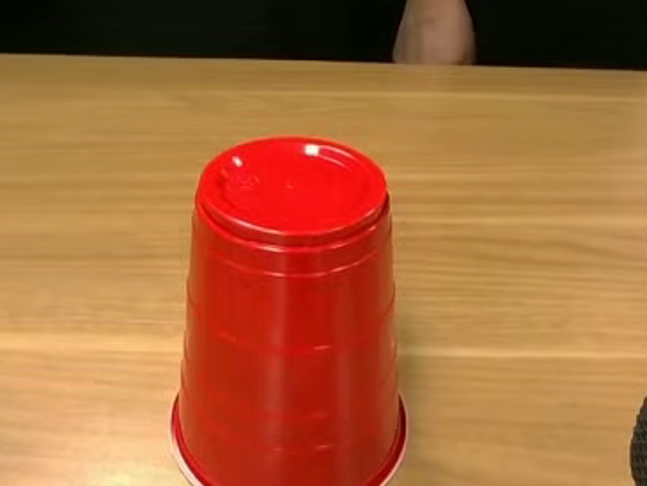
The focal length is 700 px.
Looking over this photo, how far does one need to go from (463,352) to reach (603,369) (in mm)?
62

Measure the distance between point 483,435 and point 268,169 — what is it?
5.64 inches

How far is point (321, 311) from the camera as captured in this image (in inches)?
8.49

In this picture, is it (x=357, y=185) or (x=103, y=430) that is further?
(x=103, y=430)

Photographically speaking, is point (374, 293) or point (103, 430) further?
point (103, 430)

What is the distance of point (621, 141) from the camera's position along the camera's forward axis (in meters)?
0.506

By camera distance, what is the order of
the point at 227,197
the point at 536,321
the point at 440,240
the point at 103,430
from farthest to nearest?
the point at 440,240 > the point at 536,321 > the point at 103,430 > the point at 227,197

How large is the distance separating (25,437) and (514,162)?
0.343 meters

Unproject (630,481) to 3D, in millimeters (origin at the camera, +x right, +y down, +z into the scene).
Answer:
(117, 91, 273)

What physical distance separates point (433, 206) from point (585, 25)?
0.350m

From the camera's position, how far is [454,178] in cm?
45.4

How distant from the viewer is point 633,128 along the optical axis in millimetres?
523

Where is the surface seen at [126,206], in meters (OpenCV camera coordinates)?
(-0.118, -0.022, 0.411)

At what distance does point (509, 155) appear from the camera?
482 millimetres

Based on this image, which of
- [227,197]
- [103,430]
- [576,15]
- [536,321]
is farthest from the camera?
[576,15]

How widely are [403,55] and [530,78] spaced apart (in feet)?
0.431

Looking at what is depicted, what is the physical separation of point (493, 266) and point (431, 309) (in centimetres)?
5.3

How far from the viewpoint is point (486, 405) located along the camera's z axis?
0.985 ft

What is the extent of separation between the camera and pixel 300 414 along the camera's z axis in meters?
0.232

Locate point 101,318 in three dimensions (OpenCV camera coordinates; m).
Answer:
(-0.107, 0.036, 0.333)

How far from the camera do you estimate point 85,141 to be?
0.475 m

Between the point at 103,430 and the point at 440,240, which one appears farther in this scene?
the point at 440,240

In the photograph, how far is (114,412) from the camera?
288 mm
